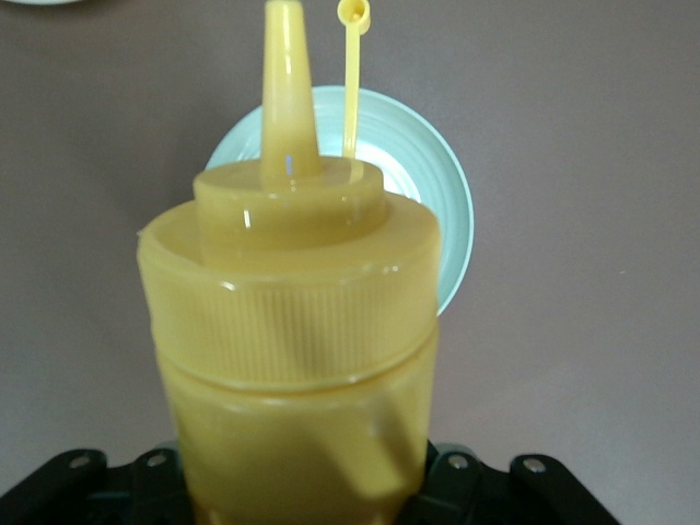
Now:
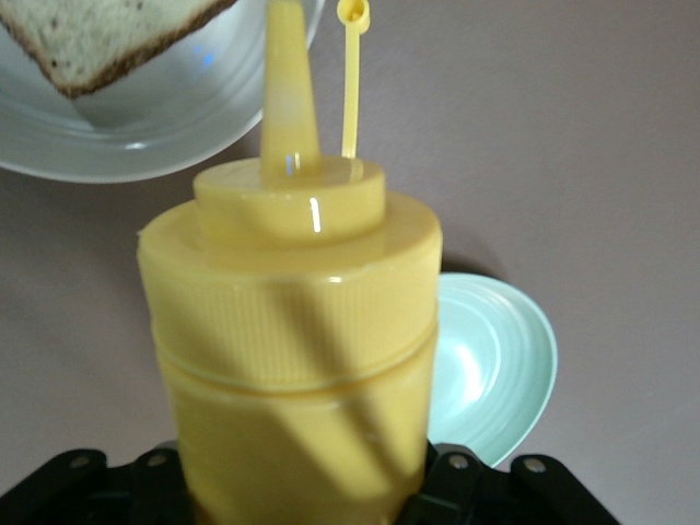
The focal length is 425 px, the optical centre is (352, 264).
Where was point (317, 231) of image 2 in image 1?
moved
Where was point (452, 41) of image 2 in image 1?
out of view
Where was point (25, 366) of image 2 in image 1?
[7, 190]
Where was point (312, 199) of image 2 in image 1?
moved
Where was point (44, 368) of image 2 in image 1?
[20, 192]
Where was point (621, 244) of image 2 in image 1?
[532, 84]
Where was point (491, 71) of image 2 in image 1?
out of view
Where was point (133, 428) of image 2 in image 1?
[89, 260]
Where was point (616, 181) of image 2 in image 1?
[505, 16]
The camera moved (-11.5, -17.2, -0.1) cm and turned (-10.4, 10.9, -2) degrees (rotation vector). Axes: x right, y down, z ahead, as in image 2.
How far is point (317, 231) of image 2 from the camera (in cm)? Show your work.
Match in image 1: it moved, so can't triangulate
Depth ≈ 6.8 cm
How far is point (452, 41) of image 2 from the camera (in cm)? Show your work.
Match in image 1: out of view, so can't triangulate
Depth ≈ 21.9 cm
